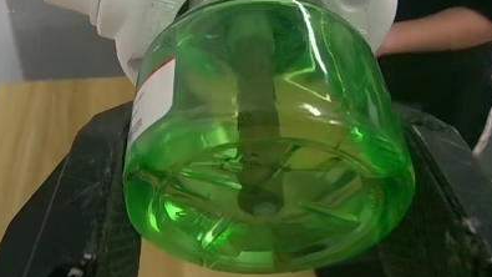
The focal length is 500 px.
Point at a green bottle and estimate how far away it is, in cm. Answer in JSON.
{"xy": [268, 162], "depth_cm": 6.5}
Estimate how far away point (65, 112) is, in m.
0.51
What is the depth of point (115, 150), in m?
0.07
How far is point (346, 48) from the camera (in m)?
0.07
